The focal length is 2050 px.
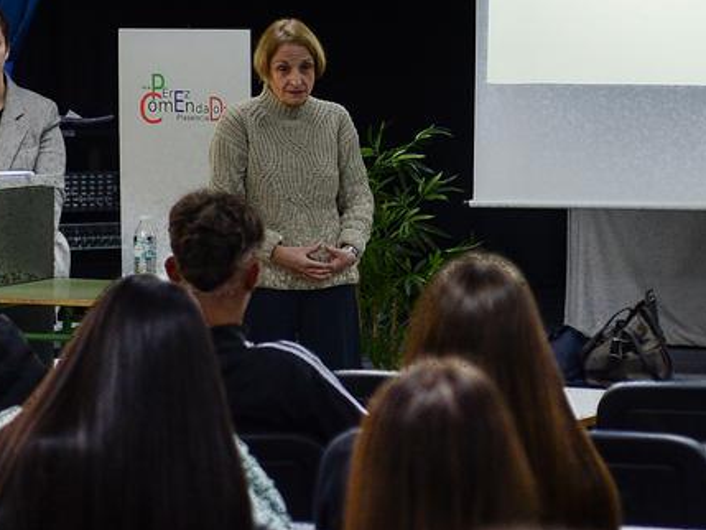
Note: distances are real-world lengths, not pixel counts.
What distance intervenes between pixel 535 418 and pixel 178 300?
0.46m

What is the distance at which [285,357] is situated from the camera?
3.18m

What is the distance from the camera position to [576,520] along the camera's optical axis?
2.39 m

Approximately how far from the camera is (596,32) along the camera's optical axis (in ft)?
23.4

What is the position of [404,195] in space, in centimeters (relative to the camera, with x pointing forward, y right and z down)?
(809, 20, -28)

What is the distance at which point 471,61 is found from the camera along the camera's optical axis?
843cm

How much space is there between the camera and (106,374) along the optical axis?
7.88 ft

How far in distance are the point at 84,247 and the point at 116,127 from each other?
52 centimetres

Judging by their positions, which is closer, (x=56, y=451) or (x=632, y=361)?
(x=56, y=451)

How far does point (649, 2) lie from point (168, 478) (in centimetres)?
503

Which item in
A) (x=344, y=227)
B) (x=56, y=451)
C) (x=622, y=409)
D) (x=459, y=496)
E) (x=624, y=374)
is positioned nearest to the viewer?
(x=459, y=496)

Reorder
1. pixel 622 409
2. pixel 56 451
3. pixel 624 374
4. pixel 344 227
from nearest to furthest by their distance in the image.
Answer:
1. pixel 56 451
2. pixel 622 409
3. pixel 344 227
4. pixel 624 374

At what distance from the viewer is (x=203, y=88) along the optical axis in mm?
7091

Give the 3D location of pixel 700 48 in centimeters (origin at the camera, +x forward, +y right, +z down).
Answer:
(709, 121, -75)

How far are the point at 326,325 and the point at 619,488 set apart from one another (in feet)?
7.59

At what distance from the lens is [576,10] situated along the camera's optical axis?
7117 millimetres

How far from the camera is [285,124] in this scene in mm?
5474

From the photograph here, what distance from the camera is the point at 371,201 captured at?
5493 millimetres

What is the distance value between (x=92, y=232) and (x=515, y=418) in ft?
19.3

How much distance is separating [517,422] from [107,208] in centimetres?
591

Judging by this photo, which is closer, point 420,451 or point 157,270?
point 420,451

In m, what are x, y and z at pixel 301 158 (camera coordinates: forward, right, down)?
(5.47, -0.14, -0.28)

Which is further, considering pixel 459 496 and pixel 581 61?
pixel 581 61
